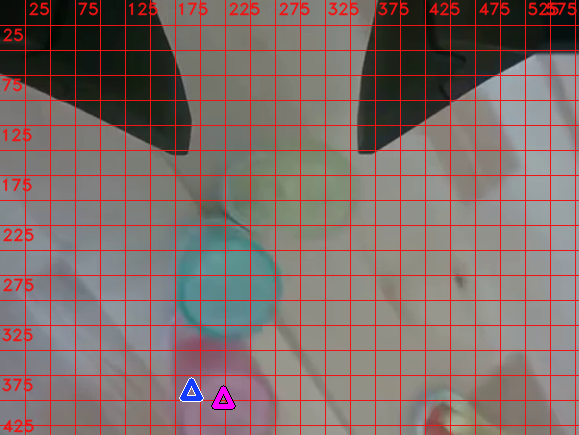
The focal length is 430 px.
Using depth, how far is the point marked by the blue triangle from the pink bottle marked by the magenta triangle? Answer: 0.8 centimetres.
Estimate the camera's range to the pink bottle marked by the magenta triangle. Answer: 9.4 centimetres.
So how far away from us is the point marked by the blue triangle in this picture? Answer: 9.6 centimetres.
